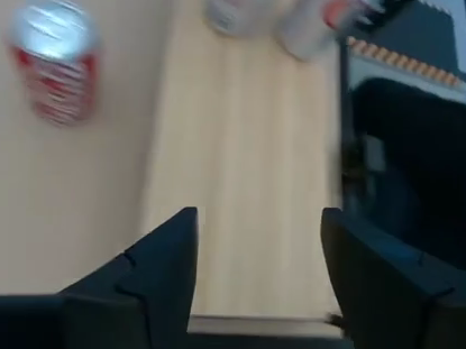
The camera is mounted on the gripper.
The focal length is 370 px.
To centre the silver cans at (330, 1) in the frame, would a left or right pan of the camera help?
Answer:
right
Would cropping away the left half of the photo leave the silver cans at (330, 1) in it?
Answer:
yes
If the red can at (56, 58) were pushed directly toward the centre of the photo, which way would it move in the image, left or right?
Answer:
right
